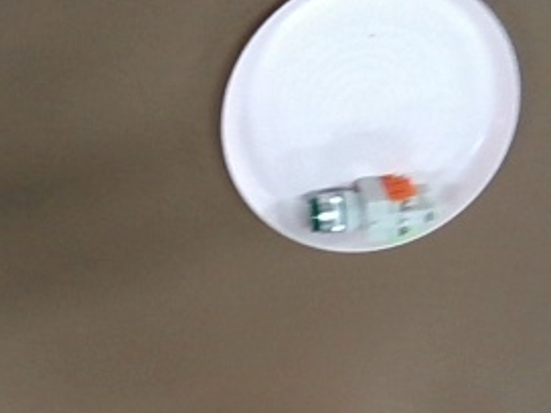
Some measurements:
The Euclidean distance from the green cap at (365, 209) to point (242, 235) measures 8.8 centimeters.
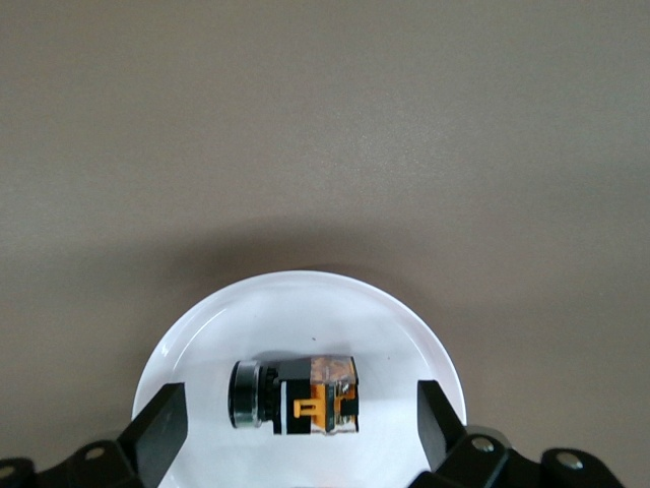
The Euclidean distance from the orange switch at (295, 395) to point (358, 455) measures 7.1 centimeters.
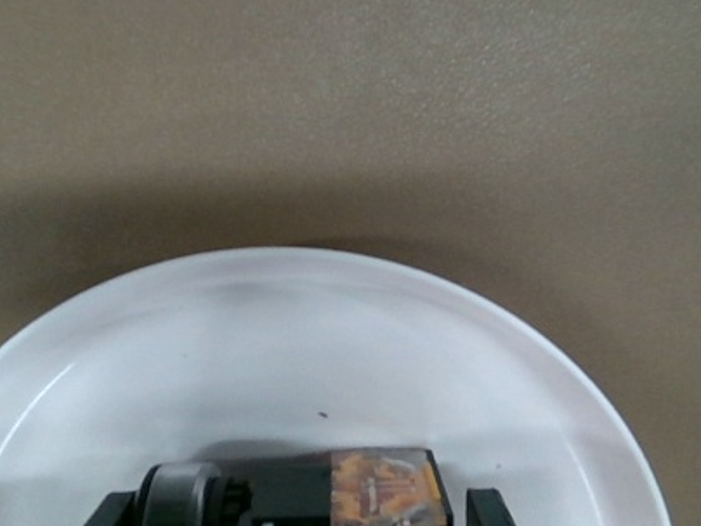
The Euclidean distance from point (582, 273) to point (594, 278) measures 0.3 centimeters.
